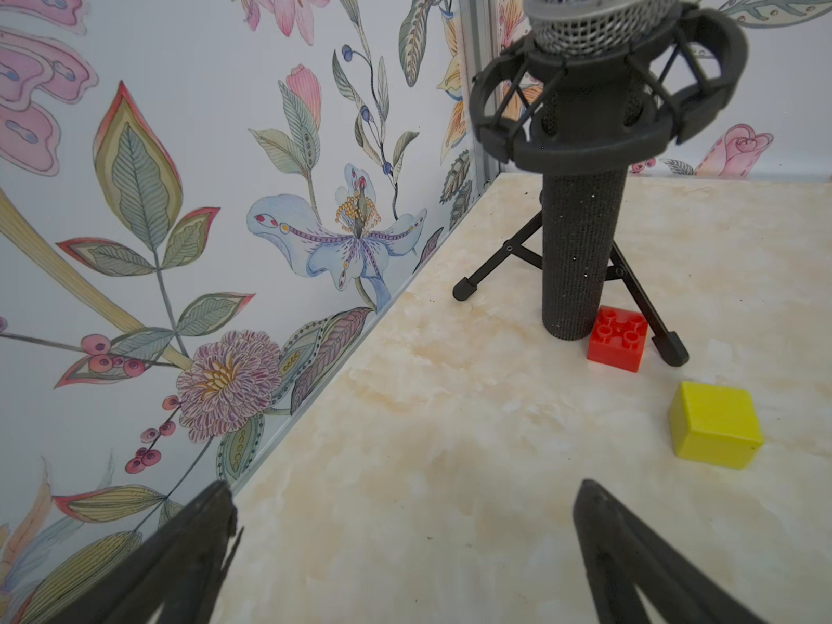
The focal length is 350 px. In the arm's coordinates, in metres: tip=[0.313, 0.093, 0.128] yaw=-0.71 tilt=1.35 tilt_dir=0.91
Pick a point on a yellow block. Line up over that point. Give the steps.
Yellow block: pixel (716, 434)
Spot straight below the gripper: (461, 613)
Error right in the picture ≈ 0.140 m
Error up in the picture ≈ 0.055 m
Picture right, in the arm's axes = (cos(yaw), sin(yaw)) = (cos(-0.71), sin(-0.71)) = (0.758, -0.652)
Picture up, in the arm's axes = (-sin(yaw), cos(yaw)) = (0.652, 0.758)
Move = error right × picture right + error up × picture up = 0.140 × (0.758, -0.652) + 0.055 × (0.652, 0.758) = (0.142, -0.050) m
New position = tip + move = (0.313, 0.093) + (0.142, -0.050) = (0.455, 0.043) m
Distance to move = √(0.142² + (-0.050)²) = 0.151 m
Lined up before moving (within 0.02 m)? 0.151 ≥ 0.02, so no
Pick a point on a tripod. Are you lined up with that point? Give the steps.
Tripod: pixel (675, 354)
Spot straight below the gripper: (461, 613)
Error right in the picture ≈ 0.156 m
Error up in the picture ≈ 0.114 m
Picture right, in the arm's axes = (cos(yaw), sin(yaw)) = (cos(-0.71), sin(-0.71)) = (0.758, -0.652)
Picture up, in the arm's axes = (-sin(yaw), cos(yaw)) = (0.652, 0.758)
Move = error right × picture right + error up × picture up = 0.156 × (0.758, -0.652) + 0.114 × (0.652, 0.758) = (0.193, -0.015) m
New position = tip + move = (0.313, 0.093) + (0.193, -0.015) = (0.506, 0.078) m
Distance to move = √(0.193² + (-0.015)²) = 0.194 m
Lined up (within 0.02 m)? 0.194 ≥ 0.02, so no
